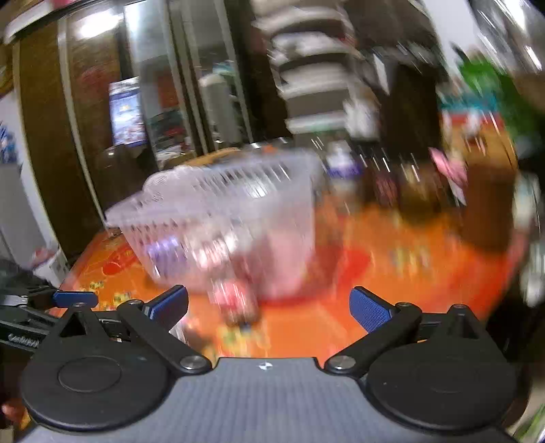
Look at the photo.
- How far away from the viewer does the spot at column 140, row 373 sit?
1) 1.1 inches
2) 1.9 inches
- 2
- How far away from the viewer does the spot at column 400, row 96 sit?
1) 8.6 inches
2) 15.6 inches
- 2
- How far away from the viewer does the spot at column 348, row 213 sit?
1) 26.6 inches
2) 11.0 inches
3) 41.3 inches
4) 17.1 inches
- 4
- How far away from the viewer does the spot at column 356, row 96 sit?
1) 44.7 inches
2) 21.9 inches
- 2
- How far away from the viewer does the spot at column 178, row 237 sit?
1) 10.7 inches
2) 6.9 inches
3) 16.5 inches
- 1
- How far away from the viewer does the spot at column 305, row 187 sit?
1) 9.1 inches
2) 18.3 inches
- 1
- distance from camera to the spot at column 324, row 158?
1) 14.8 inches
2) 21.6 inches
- 2
